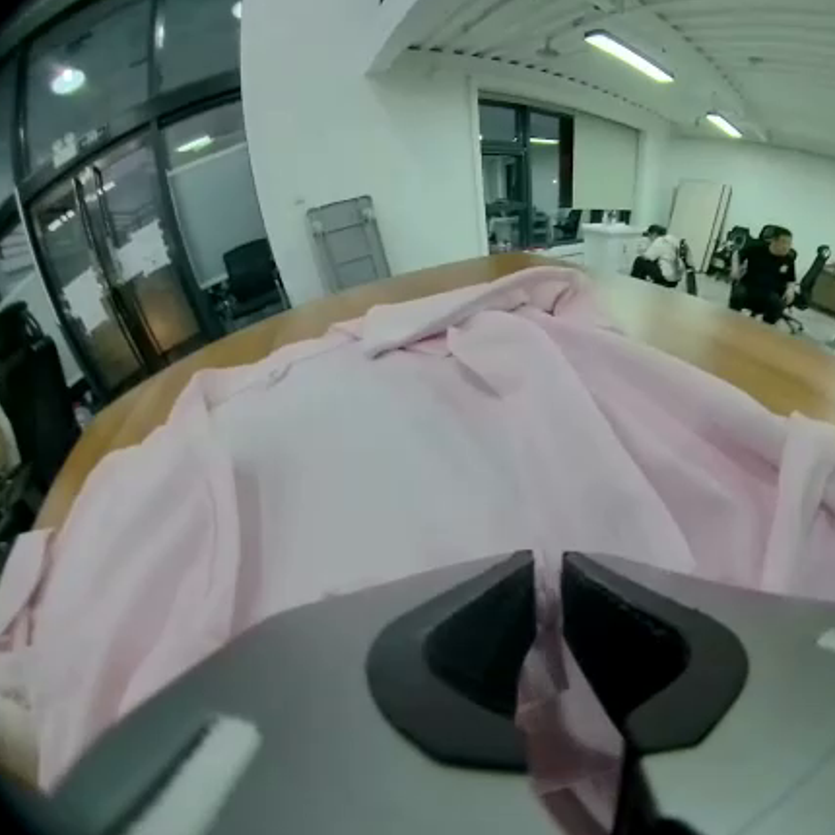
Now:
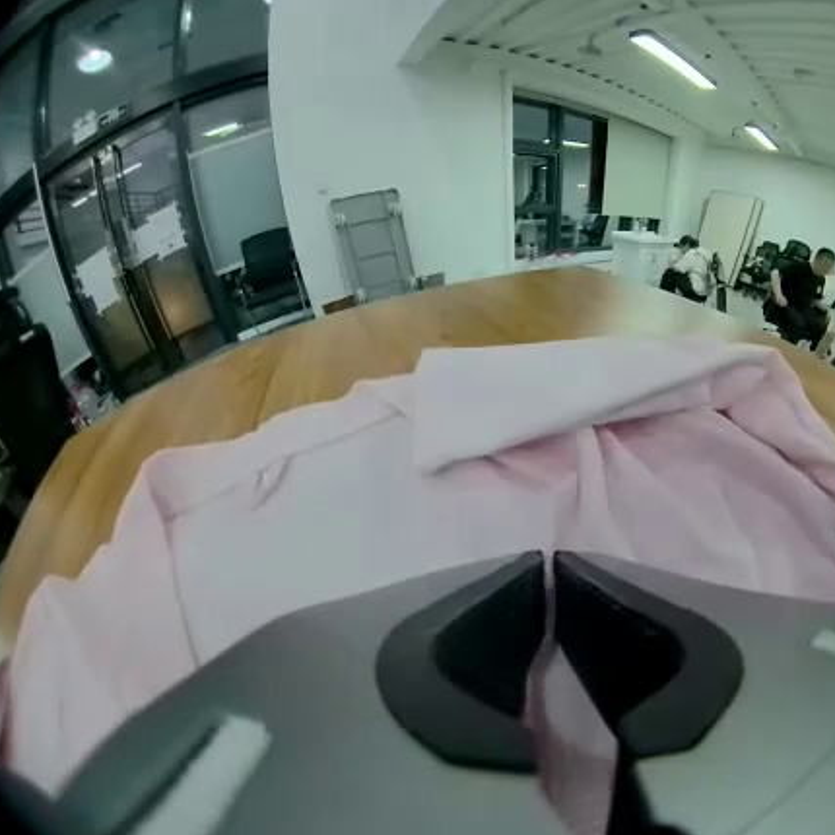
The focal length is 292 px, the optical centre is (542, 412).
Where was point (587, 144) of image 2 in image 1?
[555, 141]
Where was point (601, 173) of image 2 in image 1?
[569, 168]
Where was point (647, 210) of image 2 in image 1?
[618, 202]
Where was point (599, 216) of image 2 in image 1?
[571, 211]
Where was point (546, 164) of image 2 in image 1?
[516, 162]
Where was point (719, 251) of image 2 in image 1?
[687, 237]
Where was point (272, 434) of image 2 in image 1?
[280, 358]
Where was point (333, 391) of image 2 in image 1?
[318, 338]
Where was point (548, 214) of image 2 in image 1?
[520, 211]
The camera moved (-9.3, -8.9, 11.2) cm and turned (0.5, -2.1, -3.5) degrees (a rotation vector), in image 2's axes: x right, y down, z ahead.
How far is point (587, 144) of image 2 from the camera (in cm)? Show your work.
In image 1: (555, 141)
Lens distortion: too large to triangulate
Depth ≈ 341.6 cm
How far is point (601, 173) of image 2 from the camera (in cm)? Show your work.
In image 1: (569, 168)
Lens distortion: too large to triangulate
Depth ≈ 372.4 cm
